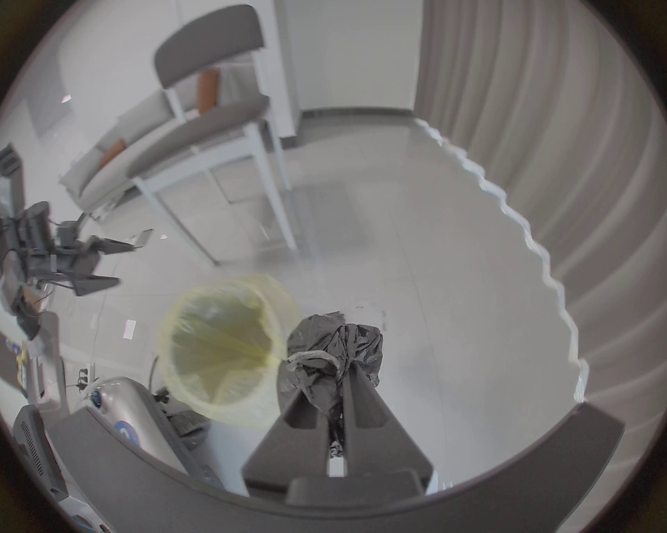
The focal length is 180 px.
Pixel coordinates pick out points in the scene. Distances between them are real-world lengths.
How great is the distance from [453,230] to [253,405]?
844 mm

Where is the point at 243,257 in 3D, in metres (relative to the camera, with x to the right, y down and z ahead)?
(-0.347, -0.037, 0.652)

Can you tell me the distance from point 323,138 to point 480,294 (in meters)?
1.424

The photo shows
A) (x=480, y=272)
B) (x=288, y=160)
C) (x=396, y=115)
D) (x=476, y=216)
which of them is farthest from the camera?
(x=396, y=115)

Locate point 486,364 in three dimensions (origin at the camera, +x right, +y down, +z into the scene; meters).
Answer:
(0.459, 0.293, 0.394)

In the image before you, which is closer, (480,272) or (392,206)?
(480,272)

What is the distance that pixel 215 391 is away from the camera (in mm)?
260

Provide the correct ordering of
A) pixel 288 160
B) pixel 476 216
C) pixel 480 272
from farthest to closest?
1. pixel 288 160
2. pixel 476 216
3. pixel 480 272

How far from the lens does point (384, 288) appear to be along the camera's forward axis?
55.2 cm

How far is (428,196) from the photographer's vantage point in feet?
2.569

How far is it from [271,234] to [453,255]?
28.13 inches

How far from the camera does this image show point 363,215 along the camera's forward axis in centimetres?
72.8

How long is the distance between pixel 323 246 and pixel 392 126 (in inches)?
60.85

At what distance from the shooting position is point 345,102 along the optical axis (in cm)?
136.8

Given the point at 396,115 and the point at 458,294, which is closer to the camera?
the point at 458,294

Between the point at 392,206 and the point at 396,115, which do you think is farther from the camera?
the point at 396,115

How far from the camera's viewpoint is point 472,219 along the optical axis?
69.7cm

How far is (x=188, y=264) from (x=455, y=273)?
1065 mm

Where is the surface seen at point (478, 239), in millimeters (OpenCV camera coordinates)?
(616, -116, 634)

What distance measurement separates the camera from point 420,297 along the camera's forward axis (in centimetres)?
52.8

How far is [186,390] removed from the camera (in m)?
0.200

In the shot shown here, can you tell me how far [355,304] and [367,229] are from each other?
1.013 ft

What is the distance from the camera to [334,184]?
2.811ft
